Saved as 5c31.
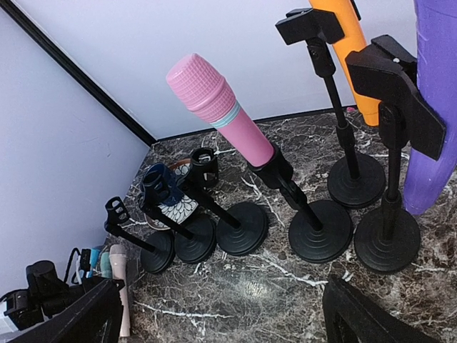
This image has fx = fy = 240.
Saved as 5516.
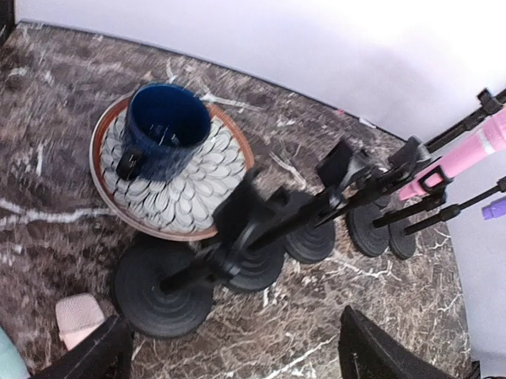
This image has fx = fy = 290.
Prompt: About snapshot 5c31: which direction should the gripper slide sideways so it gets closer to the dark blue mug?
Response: left

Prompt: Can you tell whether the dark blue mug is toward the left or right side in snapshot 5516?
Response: left

